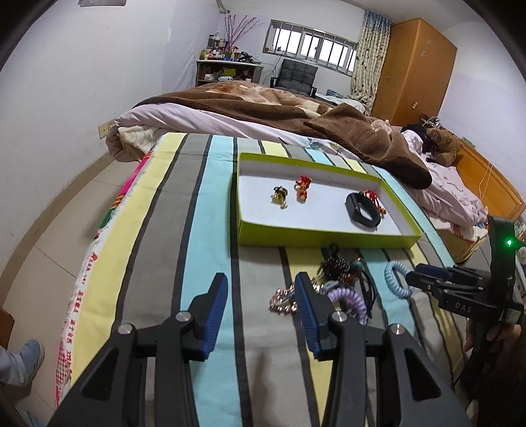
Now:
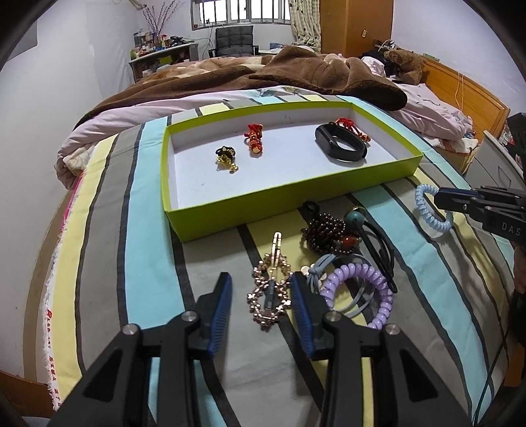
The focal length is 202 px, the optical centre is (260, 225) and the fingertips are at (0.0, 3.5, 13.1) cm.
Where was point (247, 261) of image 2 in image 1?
[280, 271]
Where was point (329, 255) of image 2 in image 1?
[334, 281]
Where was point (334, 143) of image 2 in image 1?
[358, 210]
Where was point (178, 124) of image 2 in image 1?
[248, 153]
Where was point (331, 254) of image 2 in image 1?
[336, 281]
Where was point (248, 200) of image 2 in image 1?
[292, 232]
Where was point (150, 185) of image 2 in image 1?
[216, 193]
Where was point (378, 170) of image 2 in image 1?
[384, 238]
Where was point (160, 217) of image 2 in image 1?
[224, 221]
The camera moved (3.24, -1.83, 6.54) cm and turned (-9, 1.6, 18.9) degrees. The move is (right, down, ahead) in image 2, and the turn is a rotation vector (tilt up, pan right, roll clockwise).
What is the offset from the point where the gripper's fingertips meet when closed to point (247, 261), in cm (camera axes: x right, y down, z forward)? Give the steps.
In image 1: (280, 271)
Lens distortion: too large to triangulate
Estimated depth ≈ 13.5 cm
Right of the camera = (x - centre x) * depth / focal length = (247 - 260) * 13.5 / 202 = -0.9 cm
Down from the camera = (y - centre y) * depth / focal length = (261 - 225) * 13.5 / 202 = 2.4 cm
Offset = (right, down, depth) - fingertips = (-0.9, 2.4, 13.5) - (0.0, 3.5, 13.1) = (-0.9, -1.1, 0.4) cm
Would closing now pinch that exact spot? maybe
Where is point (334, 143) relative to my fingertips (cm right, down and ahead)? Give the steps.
In image 1: (358, 210)
Lens distortion: too large to triangulate
Estimated depth ≈ 19.3 cm
Right of the camera ≈ 8.0 cm
Down from the camera ≈ -8.8 cm
Offset = (right, down, depth) - fingertips = (8.0, -8.8, 19.3) - (0.0, 3.5, 13.1) = (8.0, -12.3, 6.2) cm
Would closing now pinch that exact spot? no
